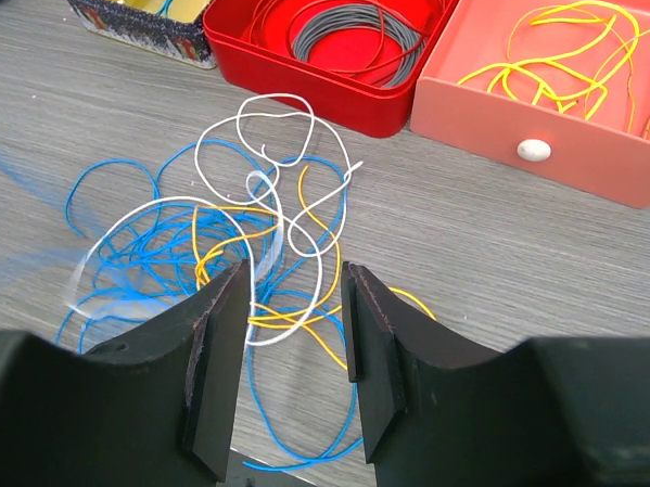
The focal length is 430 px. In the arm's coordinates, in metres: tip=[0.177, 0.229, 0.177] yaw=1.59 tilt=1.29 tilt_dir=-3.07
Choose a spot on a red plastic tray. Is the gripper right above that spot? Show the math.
Red plastic tray: at (260, 66)
Where the gripper would land: (334, 344)
Offset right in the image ≈ -0.052 m
Offset up in the image ≈ 0.215 m
Image right, in the arm's axes = (cos(yaw), sin(yaw)) = (cos(1.59), sin(1.59)) = (-0.019, 1.000)
Image up, in the arm's axes = (-sin(yaw), cos(yaw)) = (-1.000, -0.019)
Move = offset right × image right + offset up × image up = -0.052 × (-0.019, 1.000) + 0.215 × (-1.000, -0.019) = (-0.214, -0.056) m
Goal = tip + move = (0.177, 0.229) + (-0.214, -0.056) = (-0.037, 0.173) m
Distance to move = √((-0.214)² + (-0.056)²) = 0.221 m
Lined up (within 0.02 m)? 0.221 ≥ 0.02, so no
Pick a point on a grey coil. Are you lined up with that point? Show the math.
Grey coil: at (357, 15)
Where the gripper would land: (334, 344)
Offset right in the image ≈ 0.029 m
Offset up in the image ≈ 0.300 m
Image right, in the arm's axes = (cos(yaw), sin(yaw)) = (cos(1.59), sin(1.59)) = (-0.019, 1.000)
Image up, in the arm's axes = (-sin(yaw), cos(yaw)) = (-1.000, -0.019)
Move = offset right × image right + offset up × image up = 0.029 × (-0.019, 1.000) + 0.300 × (-1.000, -0.019) = (-0.301, 0.023) m
Goal = tip + move = (0.177, 0.229) + (-0.301, 0.023) = (-0.124, 0.252) m
Distance to move = √((-0.301)² + 0.023²) = 0.302 m
Lined up (within 0.02 m)? 0.302 ≥ 0.02, so no
